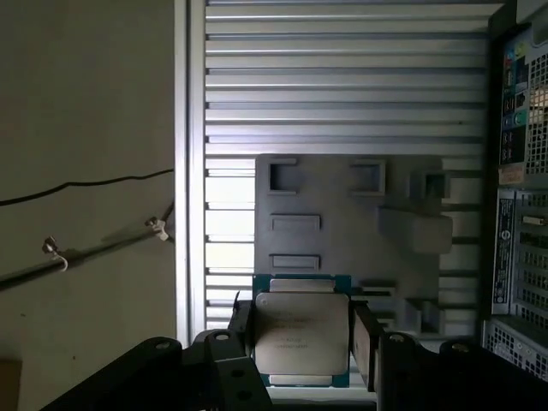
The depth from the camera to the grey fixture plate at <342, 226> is 40 centimeters.
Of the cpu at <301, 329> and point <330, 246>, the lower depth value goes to the cpu at <301, 329>.
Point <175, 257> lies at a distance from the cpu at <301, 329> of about 29 centimeters.
